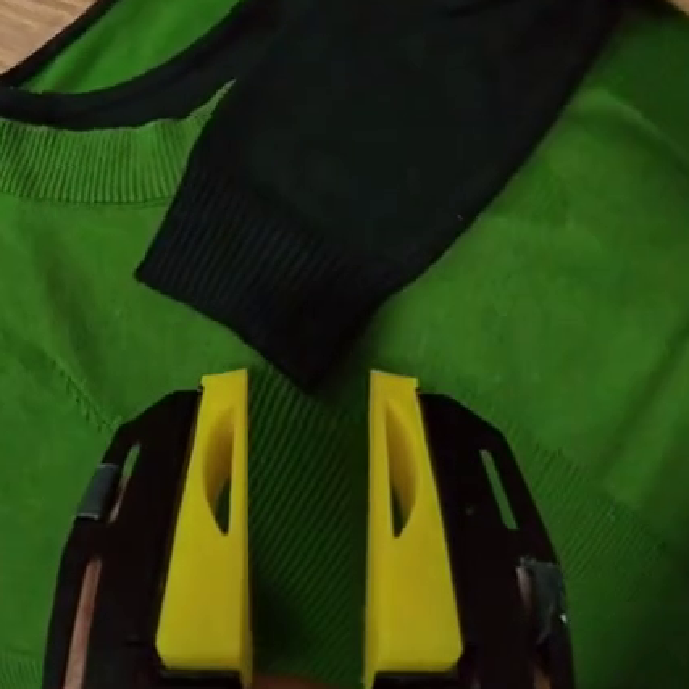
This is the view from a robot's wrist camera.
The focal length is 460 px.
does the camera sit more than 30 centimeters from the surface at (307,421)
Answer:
No.
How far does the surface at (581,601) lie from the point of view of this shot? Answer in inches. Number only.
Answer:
7.3
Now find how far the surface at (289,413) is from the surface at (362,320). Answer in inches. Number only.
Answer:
2.0
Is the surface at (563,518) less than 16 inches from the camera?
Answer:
Yes.
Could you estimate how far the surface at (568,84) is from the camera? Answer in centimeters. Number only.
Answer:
21.5
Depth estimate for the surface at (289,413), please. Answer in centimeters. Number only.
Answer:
18.9
